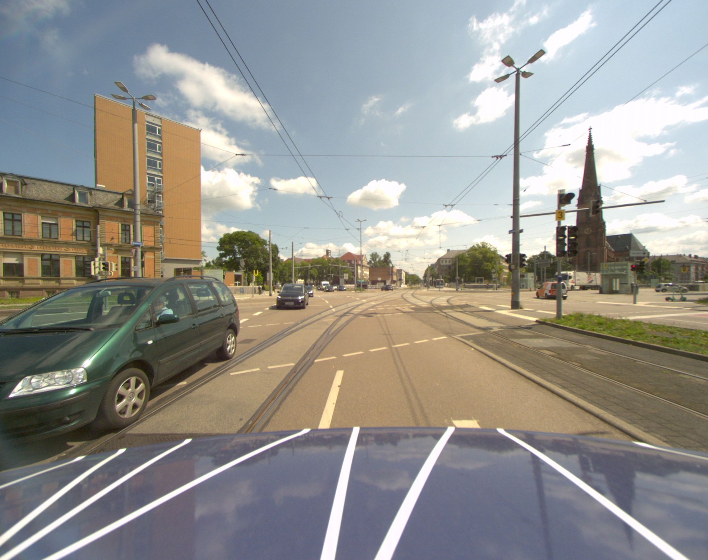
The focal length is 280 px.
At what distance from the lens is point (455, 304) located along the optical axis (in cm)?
2378

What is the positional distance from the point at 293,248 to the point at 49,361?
190 feet

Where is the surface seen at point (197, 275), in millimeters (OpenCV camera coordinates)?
(-38243, -950, 69145)

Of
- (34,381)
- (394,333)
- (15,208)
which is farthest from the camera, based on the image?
(15,208)

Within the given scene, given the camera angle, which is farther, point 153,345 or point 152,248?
point 152,248

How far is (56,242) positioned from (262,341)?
3888 centimetres

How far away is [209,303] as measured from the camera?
5479mm

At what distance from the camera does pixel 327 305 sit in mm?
22236

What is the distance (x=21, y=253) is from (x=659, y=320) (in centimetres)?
5273

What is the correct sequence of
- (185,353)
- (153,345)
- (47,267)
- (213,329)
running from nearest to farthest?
1. (153,345)
2. (185,353)
3. (213,329)
4. (47,267)

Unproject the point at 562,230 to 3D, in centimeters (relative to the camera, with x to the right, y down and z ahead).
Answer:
(731, -172, 979)

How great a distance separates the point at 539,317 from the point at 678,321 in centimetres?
549

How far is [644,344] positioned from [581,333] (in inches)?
63.1

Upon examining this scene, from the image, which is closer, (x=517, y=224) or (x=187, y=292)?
(x=187, y=292)

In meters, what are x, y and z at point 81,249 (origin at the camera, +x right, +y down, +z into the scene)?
(-31.87, -3.59, 33.34)

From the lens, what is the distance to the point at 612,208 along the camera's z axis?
1572 centimetres

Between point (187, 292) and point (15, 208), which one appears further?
point (15, 208)

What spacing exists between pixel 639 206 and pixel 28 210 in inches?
2096

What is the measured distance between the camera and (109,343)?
3.17m

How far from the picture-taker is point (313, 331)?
33.5 ft

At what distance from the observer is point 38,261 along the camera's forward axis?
31065mm

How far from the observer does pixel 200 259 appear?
219 ft

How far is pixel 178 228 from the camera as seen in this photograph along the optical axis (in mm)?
63329
